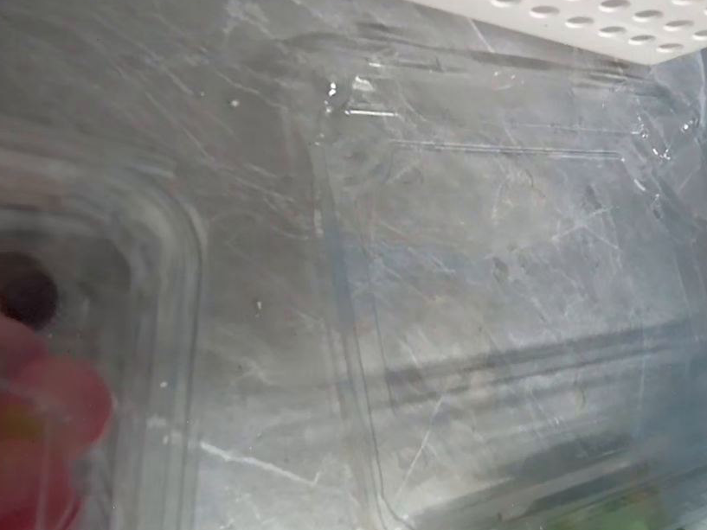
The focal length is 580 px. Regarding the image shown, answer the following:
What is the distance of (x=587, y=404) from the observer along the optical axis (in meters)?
0.210

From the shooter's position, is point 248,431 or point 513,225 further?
point 513,225

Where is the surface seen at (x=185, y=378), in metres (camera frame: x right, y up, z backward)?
(-0.042, -0.029, -0.164)

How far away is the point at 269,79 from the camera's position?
6.85 inches

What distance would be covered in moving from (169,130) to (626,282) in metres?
0.169

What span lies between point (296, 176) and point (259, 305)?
36 millimetres

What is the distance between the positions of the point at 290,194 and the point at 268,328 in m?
0.036

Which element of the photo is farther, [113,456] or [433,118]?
[433,118]

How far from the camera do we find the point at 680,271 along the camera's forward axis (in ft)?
0.755

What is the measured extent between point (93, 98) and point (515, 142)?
0.412ft

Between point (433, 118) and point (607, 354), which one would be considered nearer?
point (433, 118)

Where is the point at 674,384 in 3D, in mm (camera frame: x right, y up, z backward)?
(139, -48, -228)

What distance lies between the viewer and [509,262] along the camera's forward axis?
0.656 ft

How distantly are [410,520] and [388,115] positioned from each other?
121 mm

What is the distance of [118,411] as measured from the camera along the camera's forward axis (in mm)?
159

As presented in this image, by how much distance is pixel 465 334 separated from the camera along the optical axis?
19.3 cm

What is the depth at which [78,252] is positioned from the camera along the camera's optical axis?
15.7 cm

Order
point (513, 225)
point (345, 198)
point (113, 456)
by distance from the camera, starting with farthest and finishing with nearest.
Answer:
point (513, 225), point (345, 198), point (113, 456)

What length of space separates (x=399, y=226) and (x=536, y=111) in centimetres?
6.8

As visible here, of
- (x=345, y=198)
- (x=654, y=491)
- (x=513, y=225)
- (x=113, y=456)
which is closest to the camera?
(x=113, y=456)

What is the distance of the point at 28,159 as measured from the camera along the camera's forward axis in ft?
0.509

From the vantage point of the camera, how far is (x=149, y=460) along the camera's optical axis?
16.1cm

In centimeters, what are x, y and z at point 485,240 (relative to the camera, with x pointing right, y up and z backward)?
(4.6, 0.8, -19.7)
